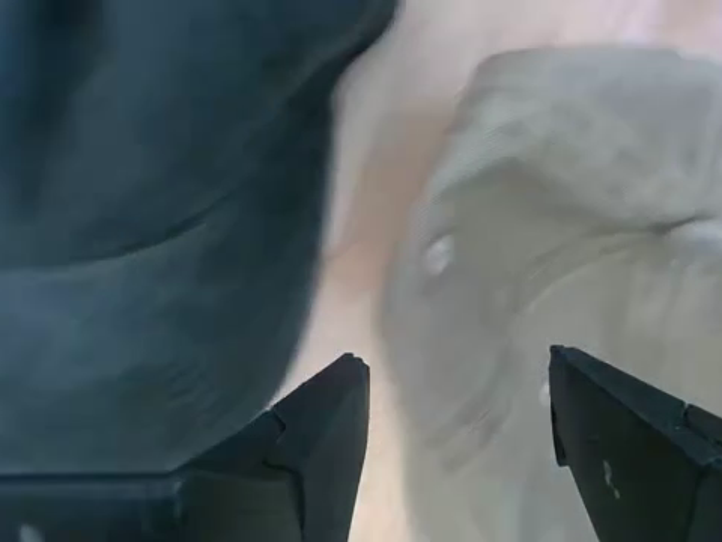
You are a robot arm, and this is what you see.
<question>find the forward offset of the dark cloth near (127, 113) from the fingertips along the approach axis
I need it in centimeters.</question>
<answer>6.6</answer>
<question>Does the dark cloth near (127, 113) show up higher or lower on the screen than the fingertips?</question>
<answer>higher</answer>
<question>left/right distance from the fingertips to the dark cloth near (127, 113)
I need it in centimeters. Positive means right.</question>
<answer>-10.1</answer>
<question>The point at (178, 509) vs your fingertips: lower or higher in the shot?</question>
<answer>lower</answer>
